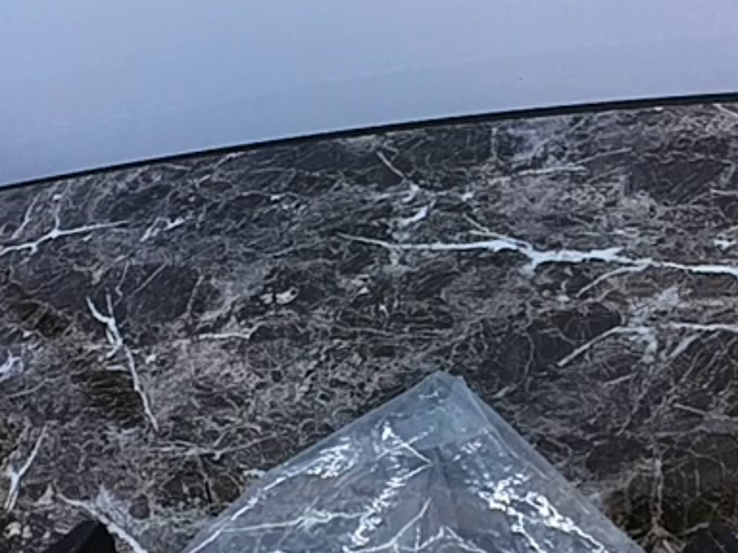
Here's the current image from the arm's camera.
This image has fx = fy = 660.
farther item, the surface at [421, 513] vs the surface at [214, 20]:
the surface at [214, 20]
real distance the surface at [462, 310] to the surface at [471, 29]:
23 cm
measured depth of the surface at [216, 373]:
43 cm
